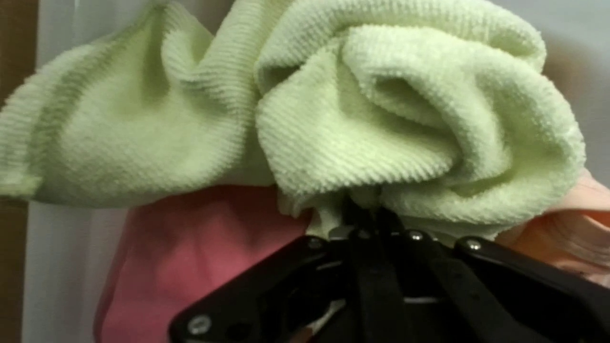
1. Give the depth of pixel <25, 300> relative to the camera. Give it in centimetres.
Close to 15.7 cm.
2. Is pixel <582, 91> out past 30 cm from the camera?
No
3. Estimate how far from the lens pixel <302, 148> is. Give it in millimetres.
Close to 114 mm.
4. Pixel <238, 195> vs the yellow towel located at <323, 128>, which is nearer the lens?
That would be the yellow towel located at <323, 128>.
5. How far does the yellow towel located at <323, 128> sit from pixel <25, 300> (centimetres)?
I get 15.6 cm.
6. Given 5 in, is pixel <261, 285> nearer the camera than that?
Yes
